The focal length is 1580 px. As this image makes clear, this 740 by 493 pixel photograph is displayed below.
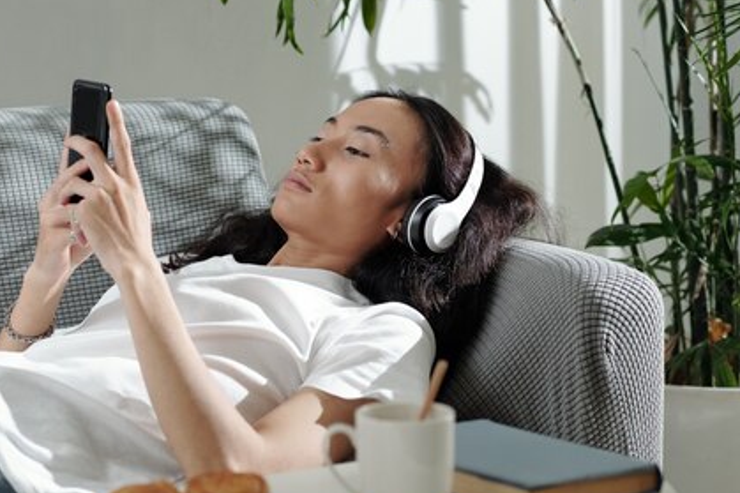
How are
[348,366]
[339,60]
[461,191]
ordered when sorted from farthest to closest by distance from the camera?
[339,60]
[461,191]
[348,366]

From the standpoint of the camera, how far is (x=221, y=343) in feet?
5.92

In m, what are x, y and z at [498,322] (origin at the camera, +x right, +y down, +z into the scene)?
(0.15, 0.09, 1.89)

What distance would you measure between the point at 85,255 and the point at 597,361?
2.17 feet

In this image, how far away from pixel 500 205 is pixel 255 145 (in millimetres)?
488

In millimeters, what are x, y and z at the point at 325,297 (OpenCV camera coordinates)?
(-53, 61, 1889)

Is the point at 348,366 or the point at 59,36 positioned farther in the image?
the point at 59,36

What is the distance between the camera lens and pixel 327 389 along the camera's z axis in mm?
1611

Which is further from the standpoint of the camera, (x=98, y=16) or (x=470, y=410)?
(x=98, y=16)

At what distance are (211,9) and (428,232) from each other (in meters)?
1.34

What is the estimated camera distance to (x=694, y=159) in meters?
2.38

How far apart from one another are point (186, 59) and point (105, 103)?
4.53 ft

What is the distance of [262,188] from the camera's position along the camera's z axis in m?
2.34

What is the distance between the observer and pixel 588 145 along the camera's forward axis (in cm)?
359

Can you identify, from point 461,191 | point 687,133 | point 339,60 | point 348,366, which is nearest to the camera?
point 348,366

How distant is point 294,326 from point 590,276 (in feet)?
1.12

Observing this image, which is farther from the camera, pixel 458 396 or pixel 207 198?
pixel 207 198

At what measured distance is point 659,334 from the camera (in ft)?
5.78

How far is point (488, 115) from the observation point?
3464 millimetres

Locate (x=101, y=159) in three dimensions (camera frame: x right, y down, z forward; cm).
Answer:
(-29, -9, 168)

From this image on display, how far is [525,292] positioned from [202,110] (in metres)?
0.71

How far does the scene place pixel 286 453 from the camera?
1524 millimetres

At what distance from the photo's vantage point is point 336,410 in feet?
5.29
